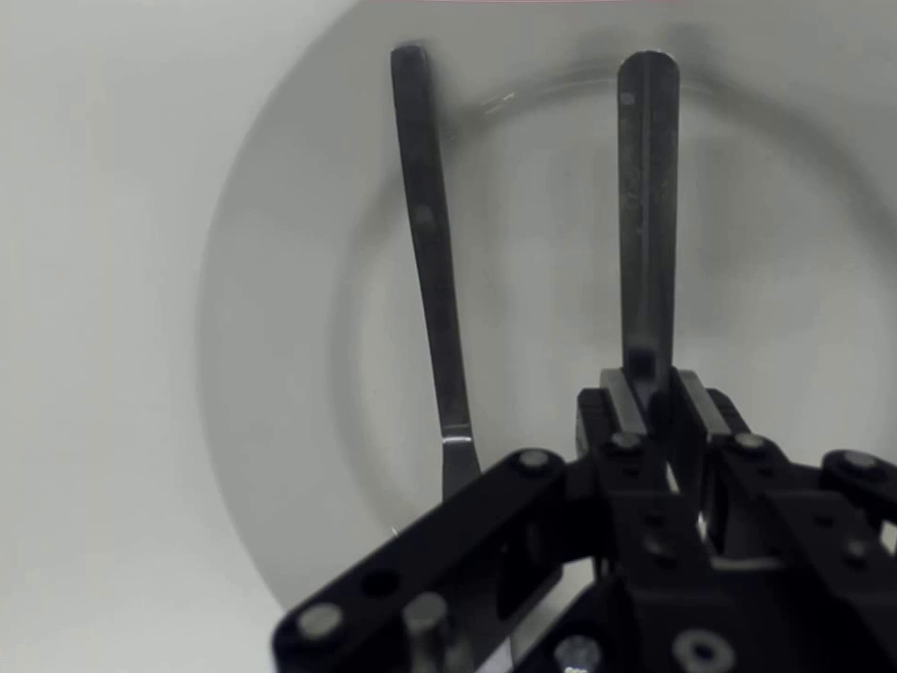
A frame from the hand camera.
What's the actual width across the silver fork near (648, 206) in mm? 14 millimetres
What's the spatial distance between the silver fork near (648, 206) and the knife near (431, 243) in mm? 63 millimetres
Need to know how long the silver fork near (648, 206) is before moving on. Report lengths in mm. 89 millimetres
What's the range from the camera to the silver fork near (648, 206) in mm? 163 millimetres
